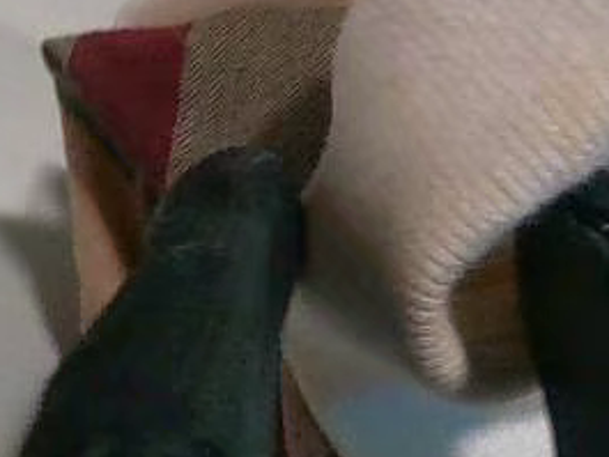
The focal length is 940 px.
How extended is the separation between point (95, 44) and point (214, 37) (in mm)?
30

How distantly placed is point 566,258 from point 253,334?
0.087 feet

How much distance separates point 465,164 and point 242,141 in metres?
0.052

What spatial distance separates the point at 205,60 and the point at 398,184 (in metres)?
0.059

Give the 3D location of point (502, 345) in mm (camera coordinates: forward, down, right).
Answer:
(94, 12, 20)

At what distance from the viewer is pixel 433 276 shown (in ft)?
0.258

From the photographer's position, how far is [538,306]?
0.086 meters

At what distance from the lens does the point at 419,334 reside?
0.285ft

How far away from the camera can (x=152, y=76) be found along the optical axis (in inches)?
5.45

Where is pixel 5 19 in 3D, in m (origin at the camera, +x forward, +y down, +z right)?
(0.278, -0.063, -0.089)

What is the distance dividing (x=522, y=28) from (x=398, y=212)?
18 mm

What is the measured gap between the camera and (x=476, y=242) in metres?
0.076

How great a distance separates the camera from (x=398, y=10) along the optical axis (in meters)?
0.078

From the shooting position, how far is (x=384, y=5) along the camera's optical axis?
7.9 centimetres

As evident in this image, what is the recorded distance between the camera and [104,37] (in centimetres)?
14.7

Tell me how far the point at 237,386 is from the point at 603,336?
2.8 centimetres

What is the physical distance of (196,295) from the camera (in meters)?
0.073

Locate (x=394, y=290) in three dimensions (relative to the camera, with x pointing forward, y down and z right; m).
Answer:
(0.083, 0.005, 0.008)
